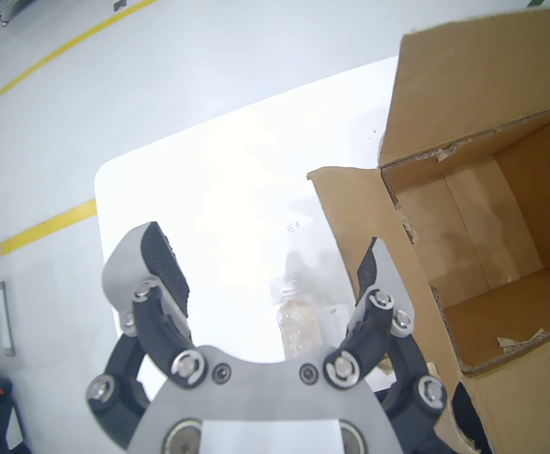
farther from viewpoint the point at (417, 15) vs the point at (310, 134) = The point at (417, 15)
the pale cap at (290, 292) depth value = 14.8 inches
depth of the point at (77, 401) = 40.2 inches
farther-by the point at (166, 32) vs the point at (407, 128) = 42.0 inches
viewer distance to the point at (251, 29) = 46.8 inches
camera-to-point at (67, 264) distance = 44.7 inches
Euclidean distance the point at (407, 128) to the point at (166, 32) = 70.7 inches
